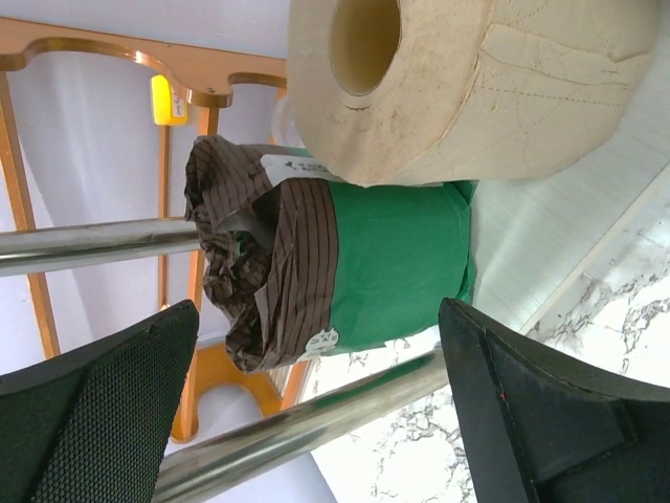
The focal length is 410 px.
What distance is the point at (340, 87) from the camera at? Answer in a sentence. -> From where the picture was taken, the point at (340, 87) is about 161 millimetres away.
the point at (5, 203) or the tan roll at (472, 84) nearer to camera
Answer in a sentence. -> Looking at the point at (5, 203) and the tan roll at (472, 84), the camera sits closer to the tan roll at (472, 84).
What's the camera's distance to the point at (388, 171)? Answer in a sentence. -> The depth at the point at (388, 171) is 148 millimetres.
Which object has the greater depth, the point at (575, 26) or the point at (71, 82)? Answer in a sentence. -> Of the point at (575, 26) and the point at (71, 82), the more distant from the viewpoint is the point at (71, 82).
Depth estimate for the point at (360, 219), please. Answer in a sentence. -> The depth of the point at (360, 219) is 195 millimetres.
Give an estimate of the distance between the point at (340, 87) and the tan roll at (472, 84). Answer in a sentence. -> The direct distance between the point at (340, 87) and the tan roll at (472, 84) works out to 62 millimetres.
